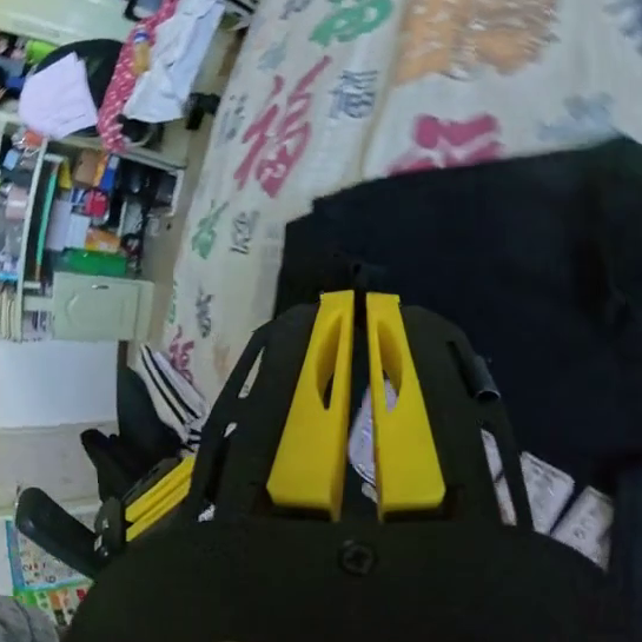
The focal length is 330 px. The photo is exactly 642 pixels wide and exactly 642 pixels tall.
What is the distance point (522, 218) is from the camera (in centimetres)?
22.1

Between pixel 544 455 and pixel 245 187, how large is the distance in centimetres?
54.9

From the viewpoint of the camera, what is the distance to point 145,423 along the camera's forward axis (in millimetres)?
537

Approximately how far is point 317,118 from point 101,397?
3.142 metres

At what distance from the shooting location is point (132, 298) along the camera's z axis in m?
2.180

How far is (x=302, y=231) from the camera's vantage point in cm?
39.7

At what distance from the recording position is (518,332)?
0.225 m

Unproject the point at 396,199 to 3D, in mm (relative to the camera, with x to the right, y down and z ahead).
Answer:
(72, -117, 300)

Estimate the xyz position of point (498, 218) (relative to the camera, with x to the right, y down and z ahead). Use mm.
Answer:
(144, -83, 235)

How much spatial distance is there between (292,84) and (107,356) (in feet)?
9.498

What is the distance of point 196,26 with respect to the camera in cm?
79.5

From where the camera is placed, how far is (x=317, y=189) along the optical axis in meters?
0.392

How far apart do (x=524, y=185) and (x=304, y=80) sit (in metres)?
0.401

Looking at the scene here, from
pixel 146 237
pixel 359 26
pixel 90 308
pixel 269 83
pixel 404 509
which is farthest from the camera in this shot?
pixel 146 237

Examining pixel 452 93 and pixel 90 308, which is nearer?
pixel 452 93

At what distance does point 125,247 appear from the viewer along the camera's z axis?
245.6 cm

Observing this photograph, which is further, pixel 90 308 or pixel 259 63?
pixel 90 308

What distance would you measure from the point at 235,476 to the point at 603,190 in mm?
277

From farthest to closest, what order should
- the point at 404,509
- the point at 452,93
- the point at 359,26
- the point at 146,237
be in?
1. the point at 146,237
2. the point at 359,26
3. the point at 452,93
4. the point at 404,509

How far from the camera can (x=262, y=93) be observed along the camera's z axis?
0.538 meters

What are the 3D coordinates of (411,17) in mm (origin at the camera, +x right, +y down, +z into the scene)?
(104, -383, 297)

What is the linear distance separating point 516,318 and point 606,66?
24.4cm

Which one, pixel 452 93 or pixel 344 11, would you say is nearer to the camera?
pixel 452 93
